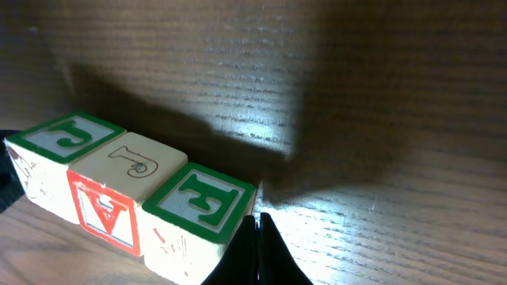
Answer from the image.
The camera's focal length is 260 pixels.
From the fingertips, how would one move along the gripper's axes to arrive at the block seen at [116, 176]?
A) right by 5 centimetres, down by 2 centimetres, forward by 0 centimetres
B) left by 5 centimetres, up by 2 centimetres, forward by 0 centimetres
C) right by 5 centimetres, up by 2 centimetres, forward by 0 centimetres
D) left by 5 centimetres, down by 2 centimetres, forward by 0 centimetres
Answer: B) left by 5 centimetres, up by 2 centimetres, forward by 0 centimetres
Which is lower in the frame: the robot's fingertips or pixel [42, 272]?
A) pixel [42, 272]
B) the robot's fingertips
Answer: A) pixel [42, 272]
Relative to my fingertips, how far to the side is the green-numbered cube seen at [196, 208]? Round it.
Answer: left by 2 centimetres
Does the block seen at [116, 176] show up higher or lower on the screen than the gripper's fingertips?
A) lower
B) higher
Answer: B) higher
